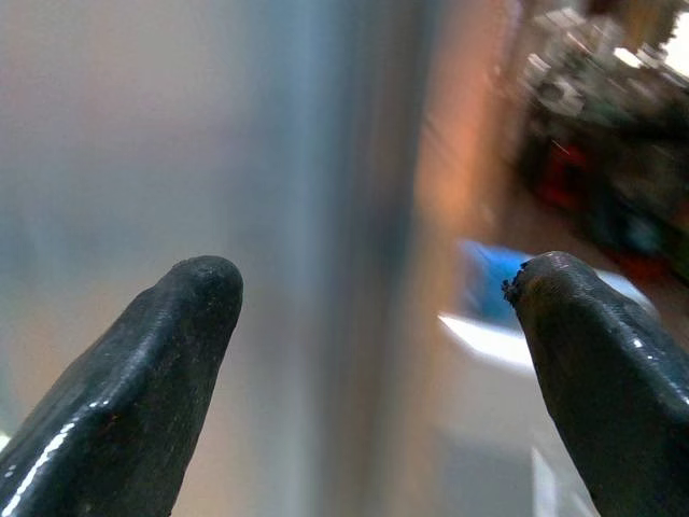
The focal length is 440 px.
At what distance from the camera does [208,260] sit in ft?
0.311

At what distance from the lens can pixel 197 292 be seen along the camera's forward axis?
0.268 ft

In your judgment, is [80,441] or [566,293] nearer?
[80,441]

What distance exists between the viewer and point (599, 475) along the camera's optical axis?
0.073m

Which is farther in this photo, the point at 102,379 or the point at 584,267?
the point at 584,267

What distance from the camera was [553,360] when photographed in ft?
0.280

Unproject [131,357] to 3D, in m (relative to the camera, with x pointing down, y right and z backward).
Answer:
(0.015, -0.030, -0.062)

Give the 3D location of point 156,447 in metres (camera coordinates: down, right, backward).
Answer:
(0.029, -0.028, -0.065)

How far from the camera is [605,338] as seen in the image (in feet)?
0.226

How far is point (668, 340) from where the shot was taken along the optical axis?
0.065 meters

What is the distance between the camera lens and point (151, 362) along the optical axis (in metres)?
0.063

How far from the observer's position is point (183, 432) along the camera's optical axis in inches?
2.91

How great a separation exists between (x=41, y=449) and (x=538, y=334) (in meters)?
0.087

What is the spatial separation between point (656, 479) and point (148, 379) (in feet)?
0.239

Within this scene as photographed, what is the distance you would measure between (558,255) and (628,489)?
45 millimetres

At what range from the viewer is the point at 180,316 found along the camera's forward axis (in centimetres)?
7.3

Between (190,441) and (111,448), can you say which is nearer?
(111,448)

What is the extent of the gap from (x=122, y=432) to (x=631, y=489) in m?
0.074

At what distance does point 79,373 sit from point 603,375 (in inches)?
3.14

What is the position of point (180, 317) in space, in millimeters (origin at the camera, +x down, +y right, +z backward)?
(11, -27, -73)
